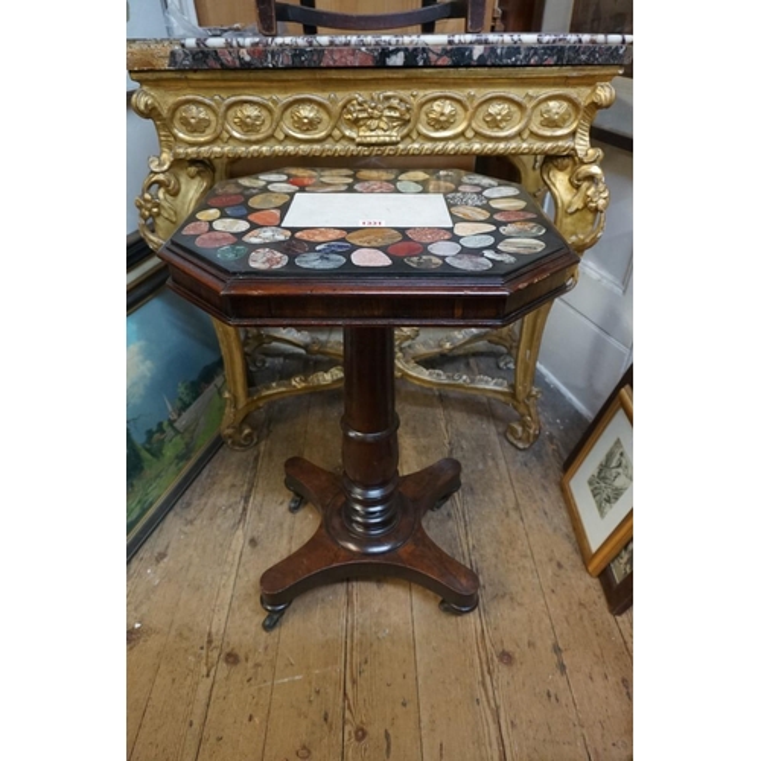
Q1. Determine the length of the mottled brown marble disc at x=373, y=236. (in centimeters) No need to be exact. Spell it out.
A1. Eight centimetres

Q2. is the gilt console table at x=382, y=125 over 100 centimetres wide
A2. No

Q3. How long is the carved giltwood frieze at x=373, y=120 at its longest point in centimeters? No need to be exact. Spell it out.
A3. Eighty-eight centimetres

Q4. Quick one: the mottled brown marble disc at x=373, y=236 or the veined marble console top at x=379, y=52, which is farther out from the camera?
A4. The veined marble console top

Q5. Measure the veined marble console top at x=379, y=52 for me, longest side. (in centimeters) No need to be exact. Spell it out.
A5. Eighty-nine centimetres

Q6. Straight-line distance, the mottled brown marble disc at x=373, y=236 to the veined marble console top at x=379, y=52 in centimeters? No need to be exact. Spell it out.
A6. Forty centimetres

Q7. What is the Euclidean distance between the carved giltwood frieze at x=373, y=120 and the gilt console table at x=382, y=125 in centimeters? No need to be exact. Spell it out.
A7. Two centimetres

